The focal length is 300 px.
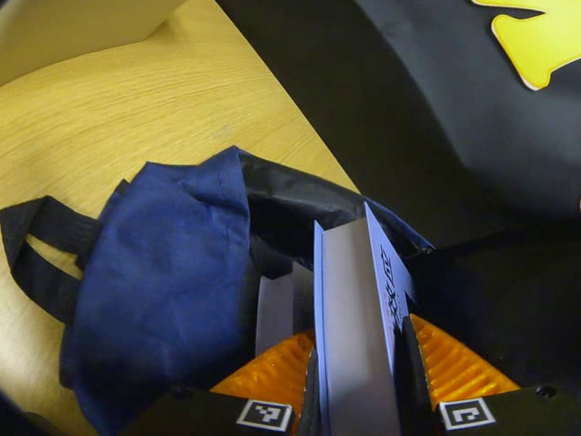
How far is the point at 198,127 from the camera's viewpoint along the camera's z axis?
0.250 meters

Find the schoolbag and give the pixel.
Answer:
(164, 288)

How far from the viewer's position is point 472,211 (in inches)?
15.93

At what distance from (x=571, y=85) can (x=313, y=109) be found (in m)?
0.433

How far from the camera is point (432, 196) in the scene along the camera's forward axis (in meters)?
0.424

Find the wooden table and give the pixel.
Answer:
[82,123]

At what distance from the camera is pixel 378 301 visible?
119mm

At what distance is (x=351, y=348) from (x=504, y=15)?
1.642 feet

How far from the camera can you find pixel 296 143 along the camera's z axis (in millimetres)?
389

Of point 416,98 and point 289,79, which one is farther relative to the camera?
point 289,79

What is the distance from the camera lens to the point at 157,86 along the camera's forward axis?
0.221 m

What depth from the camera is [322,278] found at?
0.473 ft

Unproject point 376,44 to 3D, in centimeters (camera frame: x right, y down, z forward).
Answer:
(10.5, -27.9, 32.7)

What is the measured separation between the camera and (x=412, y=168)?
1.352ft

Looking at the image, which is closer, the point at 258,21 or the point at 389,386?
the point at 389,386

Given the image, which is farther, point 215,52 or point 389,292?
point 215,52

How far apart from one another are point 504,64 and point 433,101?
139mm

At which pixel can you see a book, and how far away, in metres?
[356,352], 0.107 metres

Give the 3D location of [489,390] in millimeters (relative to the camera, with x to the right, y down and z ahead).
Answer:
(60, 68, 63)

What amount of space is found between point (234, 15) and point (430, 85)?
0.345 m
